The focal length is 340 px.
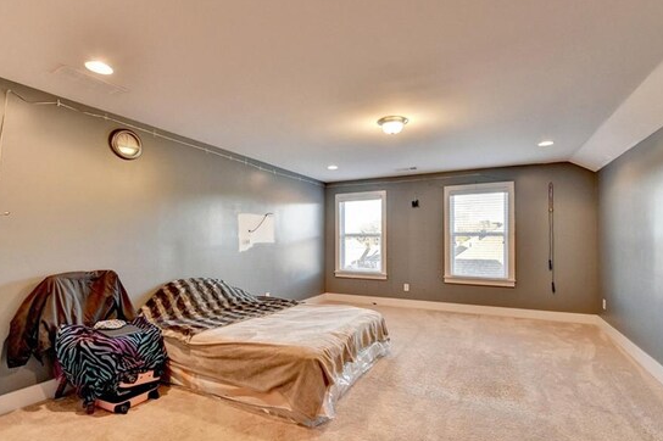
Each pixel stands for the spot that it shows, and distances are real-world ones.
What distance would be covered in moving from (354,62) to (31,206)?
2.61m

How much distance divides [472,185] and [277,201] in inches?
125

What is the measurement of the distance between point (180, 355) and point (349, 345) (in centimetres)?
139

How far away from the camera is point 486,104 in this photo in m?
2.90

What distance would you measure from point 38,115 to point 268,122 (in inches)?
70.6

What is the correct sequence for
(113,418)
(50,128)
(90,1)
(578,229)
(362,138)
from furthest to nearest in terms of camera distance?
(578,229), (362,138), (50,128), (113,418), (90,1)

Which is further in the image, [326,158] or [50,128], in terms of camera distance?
[326,158]

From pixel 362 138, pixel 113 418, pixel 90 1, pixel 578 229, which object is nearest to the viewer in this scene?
pixel 90 1

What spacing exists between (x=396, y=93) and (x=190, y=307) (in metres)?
2.84

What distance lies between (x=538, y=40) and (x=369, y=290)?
16.0 ft

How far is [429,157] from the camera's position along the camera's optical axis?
4.79 metres

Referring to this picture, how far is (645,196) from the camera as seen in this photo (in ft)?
10.6

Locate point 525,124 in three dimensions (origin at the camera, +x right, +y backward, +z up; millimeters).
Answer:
(1952, -3410, 951)

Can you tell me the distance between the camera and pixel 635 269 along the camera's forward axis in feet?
11.2

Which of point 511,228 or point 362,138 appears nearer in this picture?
point 362,138

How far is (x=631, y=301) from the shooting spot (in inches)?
137

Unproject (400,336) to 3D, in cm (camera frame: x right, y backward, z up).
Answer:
(86, -413, -145)

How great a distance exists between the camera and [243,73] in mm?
2444

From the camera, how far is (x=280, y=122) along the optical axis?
3396 mm

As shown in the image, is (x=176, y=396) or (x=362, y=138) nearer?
(x=176, y=396)

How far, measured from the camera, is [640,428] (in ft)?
6.80

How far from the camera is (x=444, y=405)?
2.43m

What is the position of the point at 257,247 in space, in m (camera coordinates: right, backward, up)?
(-1.06, -4.95, -0.41)
